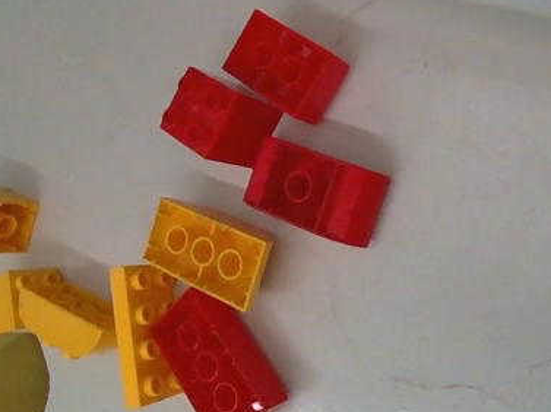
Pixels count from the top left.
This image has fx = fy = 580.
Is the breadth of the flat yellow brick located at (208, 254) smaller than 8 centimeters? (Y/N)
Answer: Y
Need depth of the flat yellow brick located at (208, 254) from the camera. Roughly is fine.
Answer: 26 centimeters
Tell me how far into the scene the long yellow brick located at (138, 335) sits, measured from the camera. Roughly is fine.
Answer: 26 centimeters
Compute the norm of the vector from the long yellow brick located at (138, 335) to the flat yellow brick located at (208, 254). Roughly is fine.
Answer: 5 centimeters
